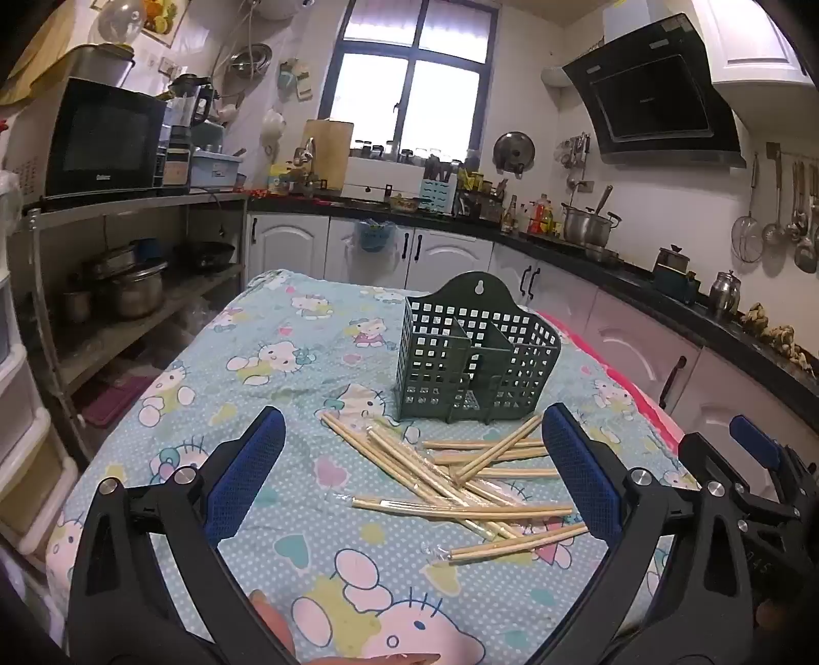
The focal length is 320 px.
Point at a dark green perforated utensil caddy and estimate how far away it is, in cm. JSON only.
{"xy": [476, 356], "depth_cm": 34.7}
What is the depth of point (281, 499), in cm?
21.5
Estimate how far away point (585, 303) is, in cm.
83.6
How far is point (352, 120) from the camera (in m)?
1.816
